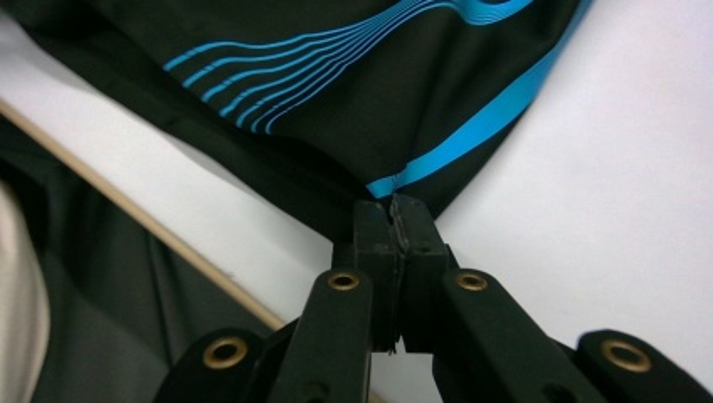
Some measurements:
What's the depth of the fabric located at <337, 101> in this frame?
Answer: 13.9cm
Determine whether point <170, 183> or point <295, 34> is closer to the camera.
Answer: point <170, 183>
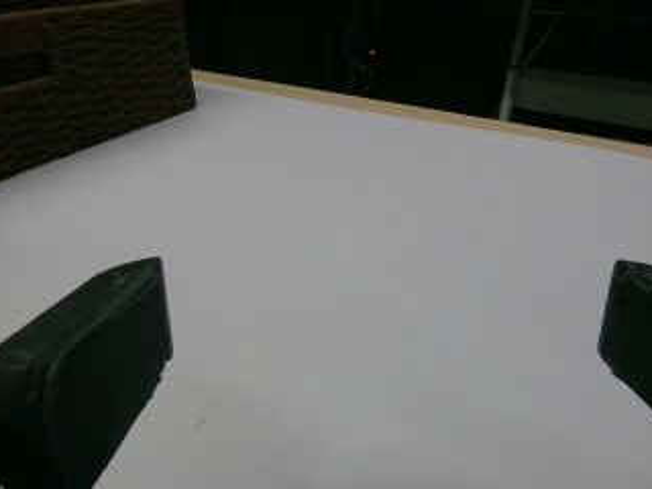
What's the depth of point <216, 227> in this frame?
Answer: 31.9cm
Determine whether point <76, 72> or point <161, 70> is closer to the camera.
Answer: point <76, 72>
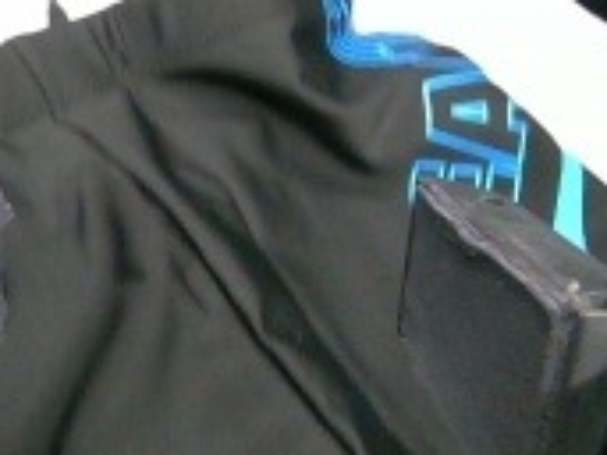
What's the depth of point <573, 129> in this frame?
Answer: 37.9cm
Determine whether point <605, 453> or point <214, 5> is closer to the camera.
Answer: point <605, 453>
